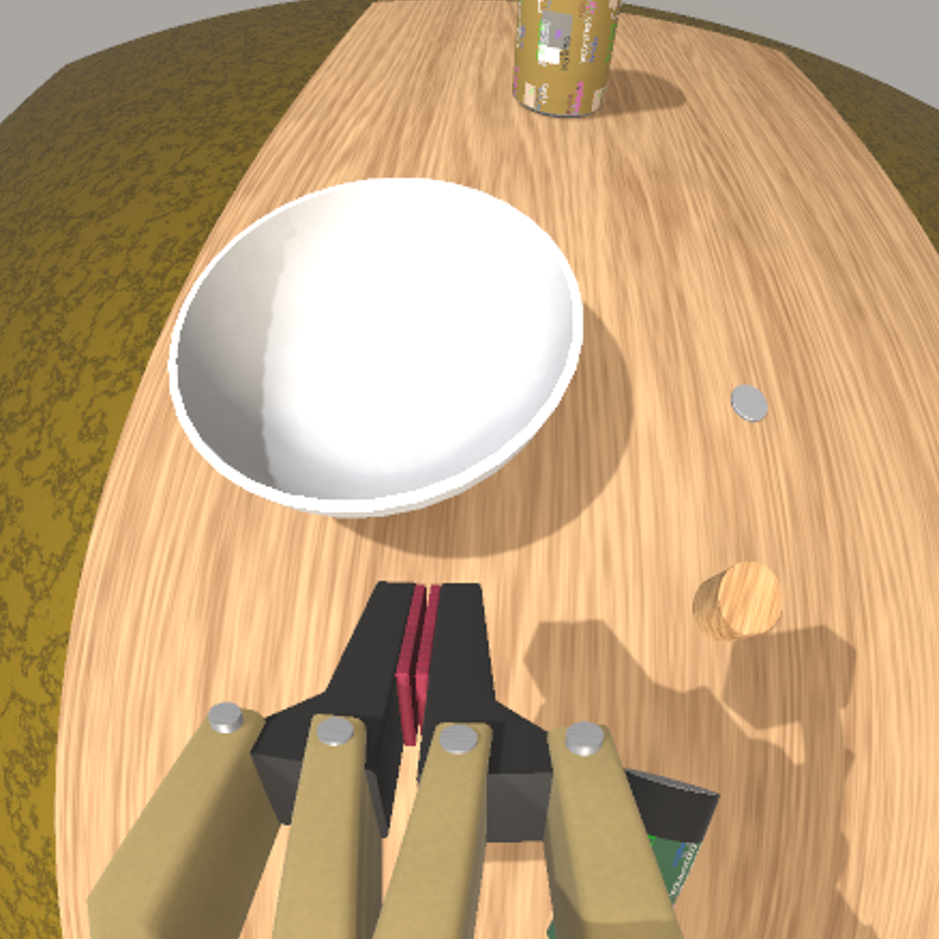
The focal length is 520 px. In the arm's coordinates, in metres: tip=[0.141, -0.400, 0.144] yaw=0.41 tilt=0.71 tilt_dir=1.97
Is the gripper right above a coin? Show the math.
Coin: pixel (749, 404)
Spot straight below the gripper: (447, 642)
Gap right in the picture ≈ 0.126 m
Gap up in the picture ≈ 0.092 m
Picture right, in the arm's axes = (cos(yaw), sin(yaw)) = (cos(0.41), sin(0.41)) = (0.917, 0.399)
Picture up, in the arm's axes = (-sin(yaw), cos(yaw)) = (-0.399, 0.917)
Move = gap right × picture right + gap up × picture up = 0.126 × (0.917, 0.399) + 0.092 × (-0.399, 0.917) = (0.079, 0.135) m
Goal = tip + move = (0.141, -0.400) + (0.079, 0.135) = (0.220, -0.265) m
Distance to move = √(0.079² + 0.135²) = 0.156 m
Lined up (within 0.02 m)? 0.156 ≥ 0.02, so no
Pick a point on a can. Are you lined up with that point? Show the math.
Can: pixel (567, 24)
Spot straight below the gripper: (447, 642)
Gap right in the picture ≈ 0.059 m
Gap up in the picture ≈ 0.318 m
Picture right, in the arm's axes = (cos(yaw), sin(yaw)) = (cos(0.41), sin(0.41)) = (0.917, 0.399)
Picture up, in the arm's axes = (-sin(yaw), cos(yaw)) = (-0.399, 0.917)
Move = gap right × picture right + gap up × picture up = 0.059 × (0.917, 0.399) + 0.318 × (-0.399, 0.917) = (-0.073, 0.315) m
Goal = tip + move = (0.141, -0.400) + (-0.073, 0.315) = (0.068, -0.085) m
Distance to move = √((-0.073)² + 0.315²) = 0.323 m
Lined up (within 0.02 m)? 0.323 ≥ 0.02, so no
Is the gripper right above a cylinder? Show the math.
Cylinder: pixel (738, 603)
Spot straight below the gripper: (447, 642)
Gap right in the picture ≈ 0.093 m
Gap up in the picture ≈ 0.006 m
Picture right, in the arm's axes = (cos(yaw), sin(yaw)) = (cos(0.41), sin(0.41)) = (0.917, 0.399)
Picture up, in the arm's axes = (-sin(yaw), cos(yaw)) = (-0.399, 0.917)
Move = gap right × picture right + gap up × picture up = 0.093 × (0.917, 0.399) + 0.006 × (-0.399, 0.917) = (0.083, 0.043) m
Goal = tip + move = (0.141, -0.400) + (0.083, 0.043) = (0.224, -0.357) m
Distance to move = √(0.083² + 0.043²) = 0.093 m
Lined up (within 0.02 m)? 0.093 ≥ 0.02, so no
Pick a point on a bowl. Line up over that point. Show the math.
Bowl: pixel (376, 346)
Spot straight below the gripper: (447, 642)
Gap right in the picture ≈ -0.033 m
Gap up in the picture ≈ 0.116 m
Picture right, in the arm's axes = (cos(yaw), sin(yaw)) = (cos(0.41), sin(0.41)) = (0.917, 0.399)
Picture up, in the arm's axes = (-sin(yaw), cos(yaw)) = (-0.399, 0.917)
Move = gap right × picture right + gap up × picture up = -0.033 × (0.917, 0.399) + 0.116 × (-0.399, 0.917) = (-0.077, 0.093) m
Goal = tip + move = (0.141, -0.400) + (-0.077, 0.093) = (0.064, -0.307) m
Distance to move = √((-0.077)² + 0.093²) = 0.121 m
Lined up before the move (within 0.02 m)? 0.121 ≥ 0.02, so no
